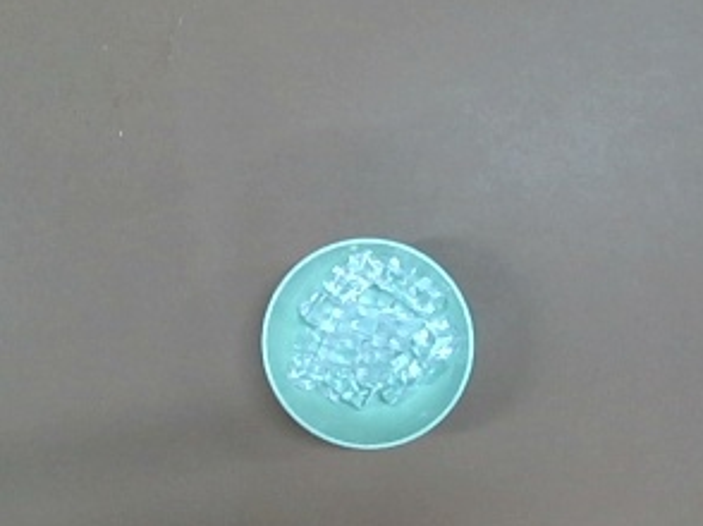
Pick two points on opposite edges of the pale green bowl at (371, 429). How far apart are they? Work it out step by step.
Real size ≈ 13.5 cm
Opposite edges: (261, 344), (472, 344)
Apparent size = 472 - 261 = 211 px
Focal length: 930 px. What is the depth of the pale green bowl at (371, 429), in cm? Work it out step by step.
Depth = focal length · real size / apparent size = 930 · 13.5 / 211 = 59.5 cm
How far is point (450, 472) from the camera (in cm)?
64.5
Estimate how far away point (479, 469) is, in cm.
64.5
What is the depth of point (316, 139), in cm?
61.7
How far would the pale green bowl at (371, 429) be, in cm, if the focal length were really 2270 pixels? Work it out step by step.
Depth = focal length · real size / apparent size = 2270 · 13.5 / 211 = 145.2 cm
